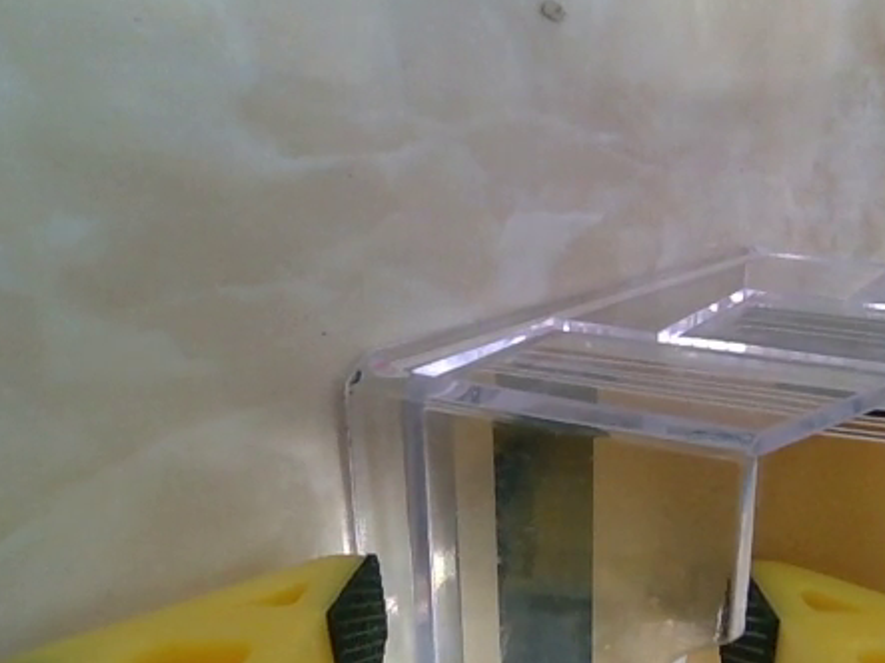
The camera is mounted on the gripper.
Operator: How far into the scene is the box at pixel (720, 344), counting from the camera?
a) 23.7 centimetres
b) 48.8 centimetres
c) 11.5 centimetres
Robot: c
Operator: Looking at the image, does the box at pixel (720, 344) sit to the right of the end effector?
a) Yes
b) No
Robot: a
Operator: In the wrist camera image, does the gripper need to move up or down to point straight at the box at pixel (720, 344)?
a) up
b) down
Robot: a
